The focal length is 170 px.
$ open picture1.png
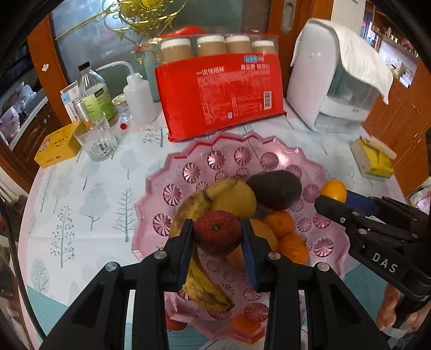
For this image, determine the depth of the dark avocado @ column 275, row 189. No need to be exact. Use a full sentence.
The estimated depth of the dark avocado @ column 275, row 189 from the camera is 204 millimetres.
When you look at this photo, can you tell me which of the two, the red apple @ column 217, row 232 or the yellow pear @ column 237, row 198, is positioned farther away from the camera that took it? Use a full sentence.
Of the pair the red apple @ column 217, row 232 and the yellow pear @ column 237, row 198, the one farther out is the yellow pear.
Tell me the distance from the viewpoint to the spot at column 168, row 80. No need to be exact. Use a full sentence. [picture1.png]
The camera depth at the spot at column 168, row 80 is 231 millimetres.
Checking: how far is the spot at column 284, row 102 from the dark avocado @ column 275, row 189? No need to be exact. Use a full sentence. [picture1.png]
The estimated distance from the dark avocado @ column 275, row 189 to the spot at column 284, row 102 is 367 millimetres.
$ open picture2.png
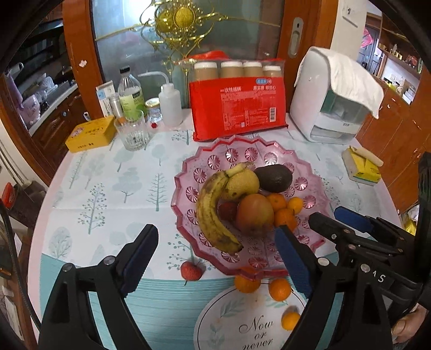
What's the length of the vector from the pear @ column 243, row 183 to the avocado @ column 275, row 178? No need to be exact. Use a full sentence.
The pear @ column 243, row 183 and the avocado @ column 275, row 178 sit about 66 millimetres from each other.
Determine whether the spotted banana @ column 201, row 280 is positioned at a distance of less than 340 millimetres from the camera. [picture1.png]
yep
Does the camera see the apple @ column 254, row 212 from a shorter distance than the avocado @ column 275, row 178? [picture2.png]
yep
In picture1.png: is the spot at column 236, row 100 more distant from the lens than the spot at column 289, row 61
nope
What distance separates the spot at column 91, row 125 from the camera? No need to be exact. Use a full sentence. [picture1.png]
Seen from the camera, the spot at column 91, row 125 lies at a depth of 335 millimetres.
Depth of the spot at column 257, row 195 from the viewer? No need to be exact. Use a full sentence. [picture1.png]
Looking through the camera, the spot at column 257, row 195 is about 218 millimetres away.
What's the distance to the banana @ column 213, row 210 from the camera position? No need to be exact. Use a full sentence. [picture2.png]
The camera depth at the banana @ column 213, row 210 is 242 millimetres.
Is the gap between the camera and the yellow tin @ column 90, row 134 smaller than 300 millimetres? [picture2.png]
nope
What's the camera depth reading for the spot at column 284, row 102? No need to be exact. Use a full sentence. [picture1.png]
The distance between the lens and the spot at column 284, row 102 is 431 millimetres.
